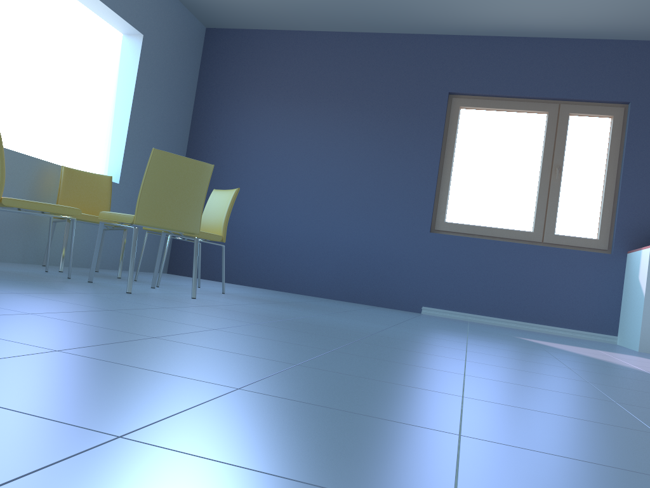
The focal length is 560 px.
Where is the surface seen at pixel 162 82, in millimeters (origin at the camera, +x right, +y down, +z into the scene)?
(-1463, -1451, 5057)

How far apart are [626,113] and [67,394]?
5002mm

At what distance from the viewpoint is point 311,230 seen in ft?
17.1

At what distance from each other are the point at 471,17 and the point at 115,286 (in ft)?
11.7

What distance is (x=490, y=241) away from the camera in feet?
15.8

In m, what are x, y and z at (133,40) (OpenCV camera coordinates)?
(-1.61, -1.71, 4.73)

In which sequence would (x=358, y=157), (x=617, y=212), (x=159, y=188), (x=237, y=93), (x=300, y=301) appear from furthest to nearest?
(x=237, y=93)
(x=358, y=157)
(x=617, y=212)
(x=300, y=301)
(x=159, y=188)

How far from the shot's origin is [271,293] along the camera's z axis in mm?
4668

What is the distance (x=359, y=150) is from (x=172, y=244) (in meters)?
2.05

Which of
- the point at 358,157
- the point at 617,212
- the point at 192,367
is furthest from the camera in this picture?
the point at 358,157

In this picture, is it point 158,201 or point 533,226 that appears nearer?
point 158,201

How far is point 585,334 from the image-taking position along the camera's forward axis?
14.9 feet

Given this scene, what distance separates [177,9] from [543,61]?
3291 mm

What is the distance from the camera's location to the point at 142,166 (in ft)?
16.2

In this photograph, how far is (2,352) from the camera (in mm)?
1023

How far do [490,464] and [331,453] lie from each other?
0.23 metres

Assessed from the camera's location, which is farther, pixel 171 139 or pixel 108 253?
pixel 171 139

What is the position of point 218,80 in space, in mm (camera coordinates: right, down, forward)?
(-1056, -1624, 5592)

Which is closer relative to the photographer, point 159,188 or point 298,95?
point 159,188

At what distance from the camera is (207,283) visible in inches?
190

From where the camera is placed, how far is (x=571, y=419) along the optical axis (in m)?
1.17

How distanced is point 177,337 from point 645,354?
3430 millimetres

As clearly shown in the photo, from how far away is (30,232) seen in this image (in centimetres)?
379
